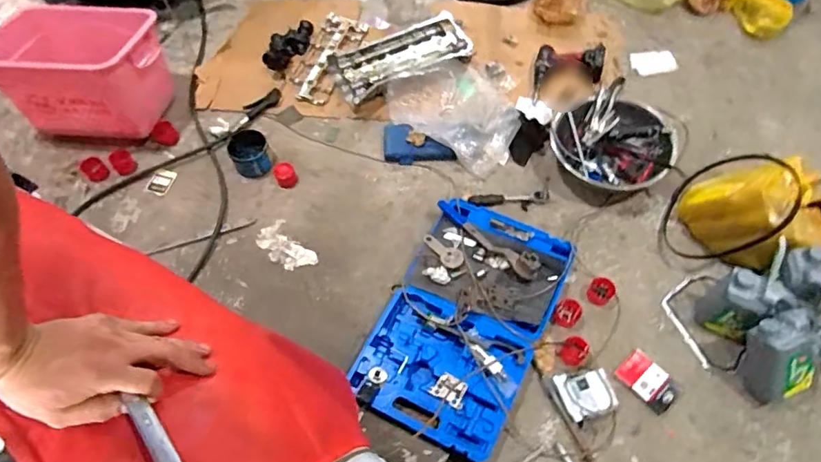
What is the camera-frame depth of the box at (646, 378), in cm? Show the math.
Edges: (623, 360), (673, 403)
Real span across the line of sight ≈ 16.5 cm
Span in pixels = sqrt((673 - 623)^2 + (403 - 360)^2) = 66 px
Focal length ≈ 500 px
Distance = focal length * real span / span in pixels = 500 * 16.5 / 66 = 125.0 cm
